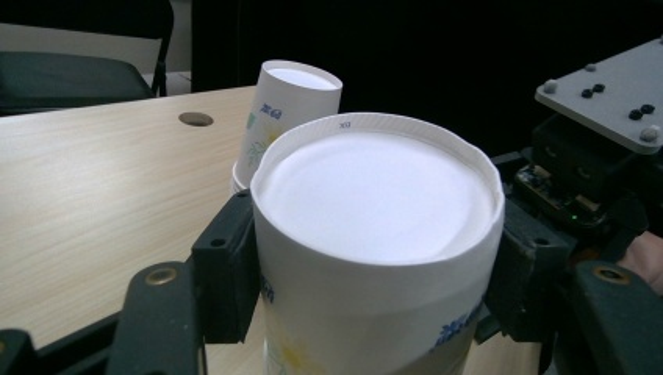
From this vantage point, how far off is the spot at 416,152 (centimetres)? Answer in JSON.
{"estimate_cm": 9.1}

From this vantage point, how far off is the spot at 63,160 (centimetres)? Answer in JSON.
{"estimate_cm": 35.9}

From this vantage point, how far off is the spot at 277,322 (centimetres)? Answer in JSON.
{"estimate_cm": 7.8}

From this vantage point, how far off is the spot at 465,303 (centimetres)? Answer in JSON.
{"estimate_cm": 7.0}

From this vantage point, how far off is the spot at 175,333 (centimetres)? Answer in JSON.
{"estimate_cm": 5.3}

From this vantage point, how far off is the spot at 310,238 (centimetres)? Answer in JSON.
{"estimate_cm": 6.9}

